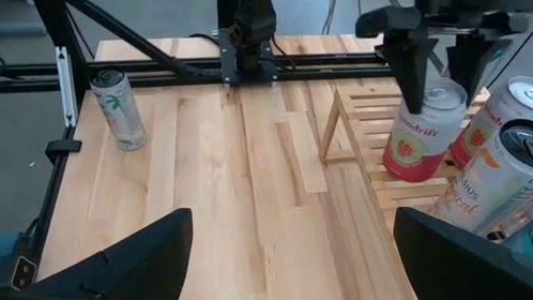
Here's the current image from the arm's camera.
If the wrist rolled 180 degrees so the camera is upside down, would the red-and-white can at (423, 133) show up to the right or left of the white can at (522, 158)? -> right
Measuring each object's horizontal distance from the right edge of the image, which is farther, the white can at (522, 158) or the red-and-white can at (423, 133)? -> the red-and-white can
